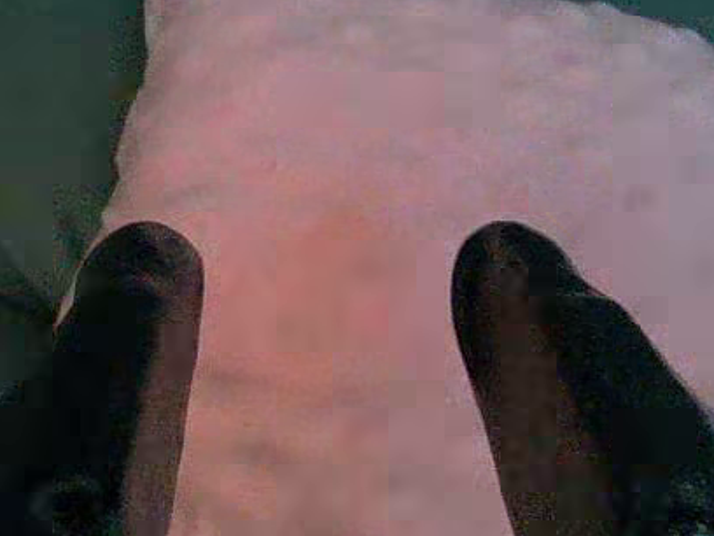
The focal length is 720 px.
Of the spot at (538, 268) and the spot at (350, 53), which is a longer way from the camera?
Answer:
Probably the spot at (350, 53).
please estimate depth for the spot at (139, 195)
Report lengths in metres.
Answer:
About 0.181 metres from the camera.
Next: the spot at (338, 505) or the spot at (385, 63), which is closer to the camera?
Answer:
It looks like the spot at (338, 505) is nearer.
